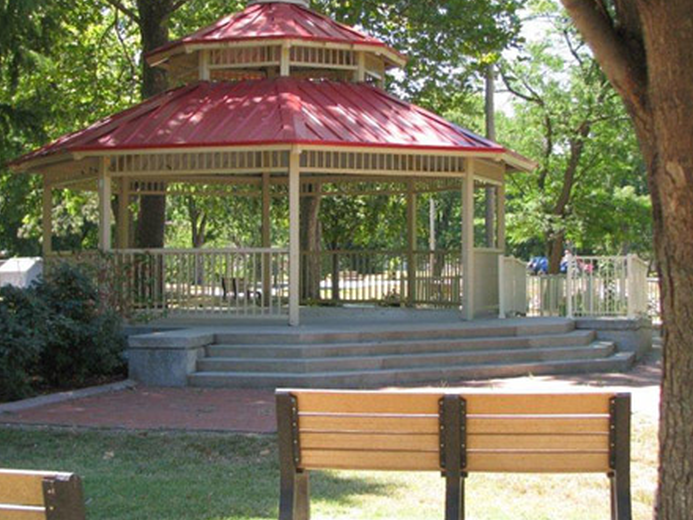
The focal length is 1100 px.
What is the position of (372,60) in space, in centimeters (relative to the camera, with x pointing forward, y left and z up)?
(2021, -48, 369)

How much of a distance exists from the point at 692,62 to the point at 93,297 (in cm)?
1270

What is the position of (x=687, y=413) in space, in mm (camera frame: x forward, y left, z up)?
(3921, -1227, -553)

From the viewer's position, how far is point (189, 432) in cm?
1078

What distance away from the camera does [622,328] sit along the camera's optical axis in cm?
1814

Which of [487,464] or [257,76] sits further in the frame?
[257,76]

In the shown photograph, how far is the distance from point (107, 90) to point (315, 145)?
1377 cm

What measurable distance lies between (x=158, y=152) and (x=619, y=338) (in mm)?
8089

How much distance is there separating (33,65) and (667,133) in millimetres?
13791

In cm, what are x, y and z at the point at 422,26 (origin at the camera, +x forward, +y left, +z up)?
(2382, -167, 511)

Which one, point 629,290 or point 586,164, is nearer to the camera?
point 629,290

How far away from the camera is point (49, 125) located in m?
25.8

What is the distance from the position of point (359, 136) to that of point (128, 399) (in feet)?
19.1

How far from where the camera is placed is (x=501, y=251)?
20678mm

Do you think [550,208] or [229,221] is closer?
[550,208]

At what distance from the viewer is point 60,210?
44.0 metres

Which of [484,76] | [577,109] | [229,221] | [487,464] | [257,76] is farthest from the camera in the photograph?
[229,221]

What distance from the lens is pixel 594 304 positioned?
18659 mm

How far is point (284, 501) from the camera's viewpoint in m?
6.01

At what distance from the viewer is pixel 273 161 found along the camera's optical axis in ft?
66.3

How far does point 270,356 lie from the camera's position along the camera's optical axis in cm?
1533

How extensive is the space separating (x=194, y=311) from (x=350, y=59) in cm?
555

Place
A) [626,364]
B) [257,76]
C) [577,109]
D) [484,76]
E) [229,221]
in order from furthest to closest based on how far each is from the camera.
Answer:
[229,221], [577,109], [484,76], [257,76], [626,364]
